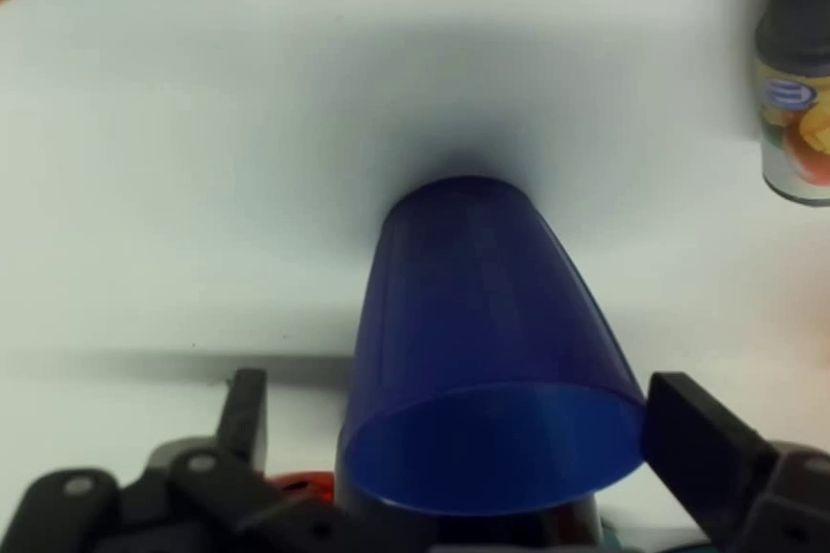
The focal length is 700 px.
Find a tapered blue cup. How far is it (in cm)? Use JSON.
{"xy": [480, 335], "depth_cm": 15.9}
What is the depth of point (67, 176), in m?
0.213
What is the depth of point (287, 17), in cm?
17.0
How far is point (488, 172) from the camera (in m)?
0.209
